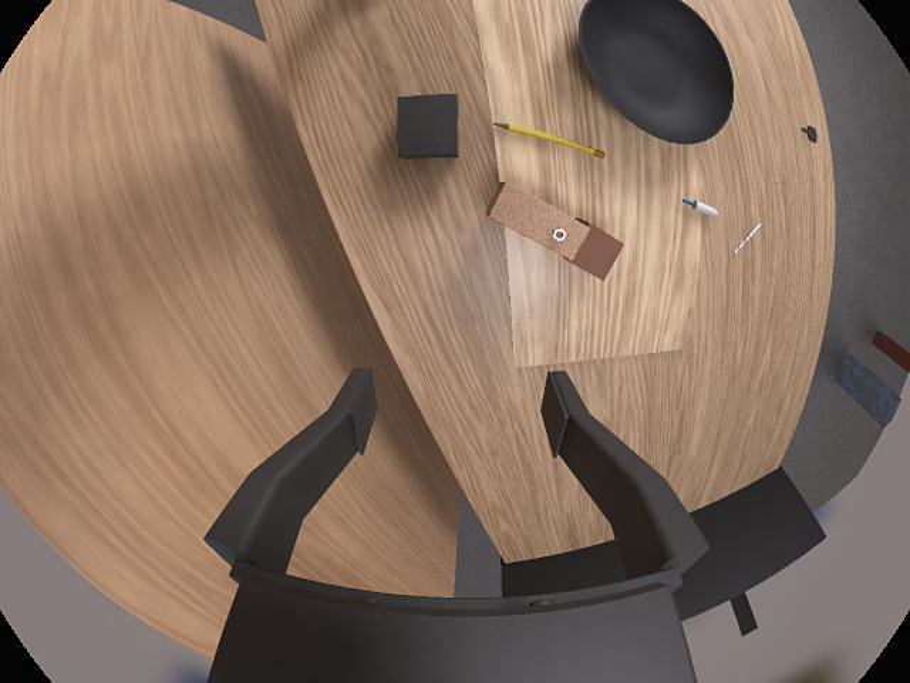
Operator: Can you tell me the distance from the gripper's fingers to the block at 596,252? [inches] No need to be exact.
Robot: 9 inches.
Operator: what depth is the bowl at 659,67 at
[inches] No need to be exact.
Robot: 8 inches.
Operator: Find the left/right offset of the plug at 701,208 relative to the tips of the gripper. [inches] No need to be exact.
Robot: 11 inches right.
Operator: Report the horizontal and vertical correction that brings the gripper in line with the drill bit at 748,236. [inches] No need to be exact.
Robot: 14 inches right, then 3 inches up.
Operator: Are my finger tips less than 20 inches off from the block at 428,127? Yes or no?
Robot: Yes.
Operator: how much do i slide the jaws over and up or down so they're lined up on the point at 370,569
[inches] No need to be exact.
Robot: 5 inches left, then 16 inches down.
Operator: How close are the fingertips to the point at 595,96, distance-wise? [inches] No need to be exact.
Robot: 12 inches.
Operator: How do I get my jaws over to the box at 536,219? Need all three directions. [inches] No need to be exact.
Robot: 2 inches right, then 2 inches up, then 6 inches forward.
